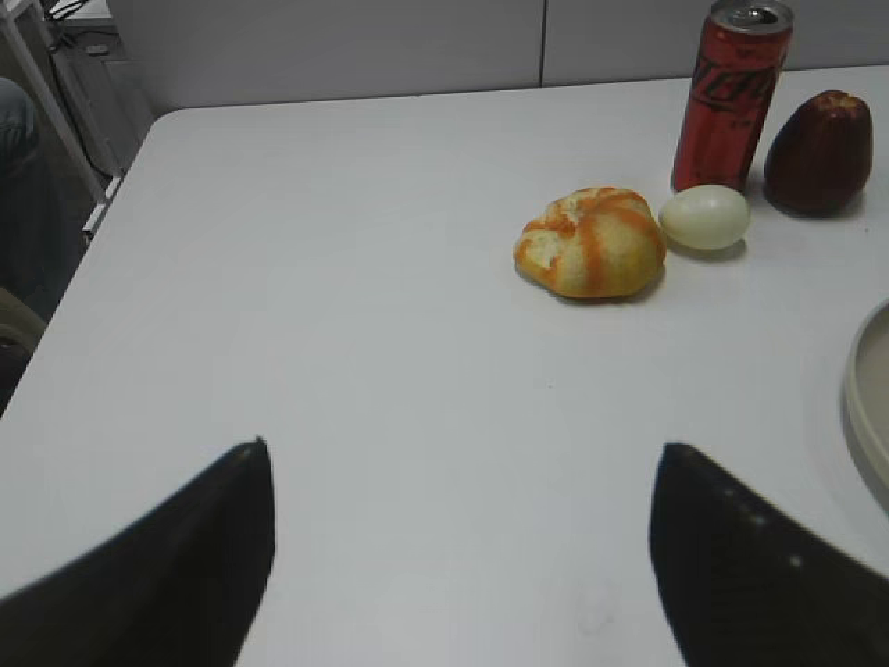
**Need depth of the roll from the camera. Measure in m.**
I'd estimate 0.460 meters.

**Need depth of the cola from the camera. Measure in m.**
I'd estimate 0.479 meters.

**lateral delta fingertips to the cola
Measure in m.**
Just about 0.193 meters to the right.

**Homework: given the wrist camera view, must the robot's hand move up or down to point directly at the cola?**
Up.

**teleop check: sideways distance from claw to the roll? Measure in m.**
My estimate is 0.092 meters to the right.

